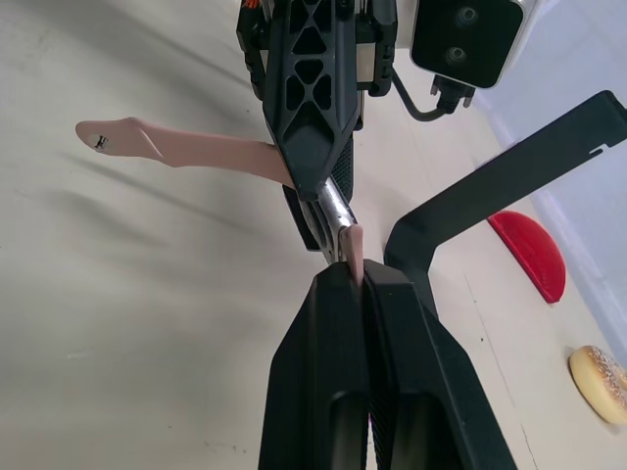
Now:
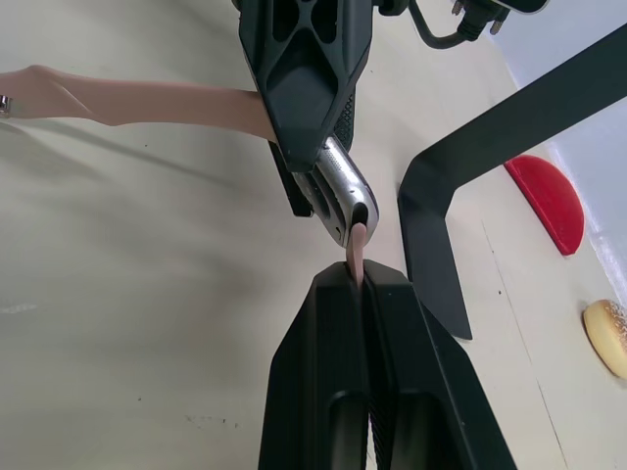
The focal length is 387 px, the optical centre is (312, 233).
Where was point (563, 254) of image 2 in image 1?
[548, 302]
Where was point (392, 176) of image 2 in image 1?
[379, 237]
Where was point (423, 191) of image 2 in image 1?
[407, 249]
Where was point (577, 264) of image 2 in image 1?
[562, 312]
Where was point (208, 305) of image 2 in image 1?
[223, 351]
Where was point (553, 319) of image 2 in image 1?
[536, 365]
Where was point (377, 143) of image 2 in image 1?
[366, 207]
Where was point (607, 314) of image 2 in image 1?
[590, 360]
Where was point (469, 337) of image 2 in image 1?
hidden
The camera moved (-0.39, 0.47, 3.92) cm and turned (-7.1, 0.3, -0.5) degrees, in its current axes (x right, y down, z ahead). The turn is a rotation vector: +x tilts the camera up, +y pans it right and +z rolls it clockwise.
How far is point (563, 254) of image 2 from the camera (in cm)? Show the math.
Same point in image 1: (548, 302)
Lens distortion: small
Without the rotation = (548, 302) rotated by (7.1, -0.3, 0.5) degrees = (541, 255)
Parallax in x = 541 - 563 = -22 px
Pixels from centre = 541 - 312 = 229 px
Depth = (focal length * move right - pixels from centre * move ahead) / parallax = (387 * (-0.39) - 229 * 3.92) / (-22) = (-150.93 - 897.68) / (-22) = -1048.61 / (-22) = 47.7 cm
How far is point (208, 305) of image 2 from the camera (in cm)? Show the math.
Same point in image 1: (223, 351)
Lens distortion: small
Without the rotation = (223, 351) rotated by (7.1, -0.3, 0.5) degrees = (223, 300)
Parallax in x = 223 - 208 = 15 px
Pixels from centre = 223 - 312 = -89 px
Depth = (focal length * move right - pixels from centre * move ahead) / parallax = (387 * (-0.39) - (-89) * 3.92) / 15 = (-150.93 - (-348.88)) / 15 = 197.95 / 15 = 13.2 cm
